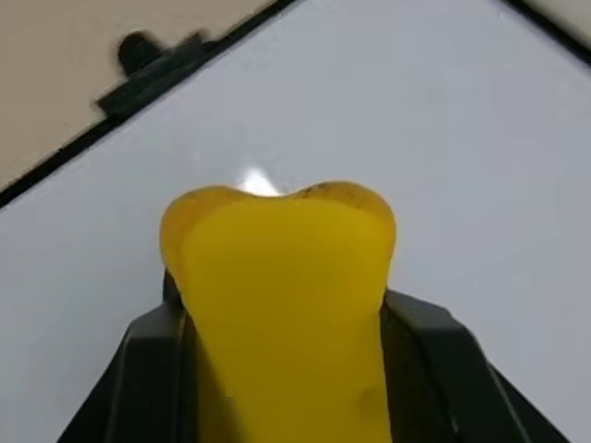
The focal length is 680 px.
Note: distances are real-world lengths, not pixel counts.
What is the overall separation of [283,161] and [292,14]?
0.133 feet

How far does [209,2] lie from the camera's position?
178 mm

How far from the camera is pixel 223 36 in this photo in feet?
0.56

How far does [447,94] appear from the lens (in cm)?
14.9

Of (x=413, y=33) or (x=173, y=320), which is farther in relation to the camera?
(x=413, y=33)

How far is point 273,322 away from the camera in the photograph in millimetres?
91

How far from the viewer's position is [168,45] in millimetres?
173

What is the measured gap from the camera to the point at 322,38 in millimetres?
162

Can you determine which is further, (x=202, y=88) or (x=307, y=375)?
(x=202, y=88)

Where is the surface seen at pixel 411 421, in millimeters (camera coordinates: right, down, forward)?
(14, 24, 80)

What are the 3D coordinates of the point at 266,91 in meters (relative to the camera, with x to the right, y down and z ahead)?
(-0.007, -0.030, 0.158)

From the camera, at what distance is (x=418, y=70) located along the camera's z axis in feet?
0.50

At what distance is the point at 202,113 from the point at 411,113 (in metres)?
0.05

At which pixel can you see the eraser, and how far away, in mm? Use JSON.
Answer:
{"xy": [276, 236], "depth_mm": 95}

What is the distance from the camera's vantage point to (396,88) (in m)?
0.15

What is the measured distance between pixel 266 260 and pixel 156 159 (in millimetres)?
70

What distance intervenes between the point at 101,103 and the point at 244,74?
0.121 feet
